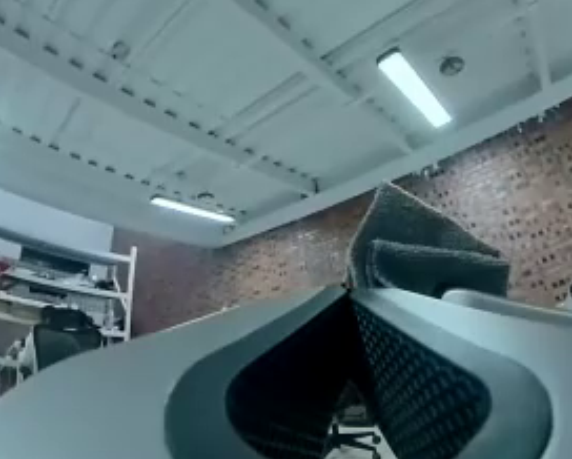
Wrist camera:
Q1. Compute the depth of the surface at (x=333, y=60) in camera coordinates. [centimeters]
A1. 231.8 centimeters.

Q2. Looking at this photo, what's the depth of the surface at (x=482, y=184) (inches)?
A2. 114.2 inches.

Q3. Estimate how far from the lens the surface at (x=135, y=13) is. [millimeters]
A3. 1809 millimeters.

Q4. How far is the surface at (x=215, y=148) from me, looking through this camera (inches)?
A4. 130.3 inches.

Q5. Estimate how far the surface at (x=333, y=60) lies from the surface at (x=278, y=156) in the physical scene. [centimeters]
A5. 161.8 centimeters.

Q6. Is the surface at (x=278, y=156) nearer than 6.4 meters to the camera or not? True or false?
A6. True.

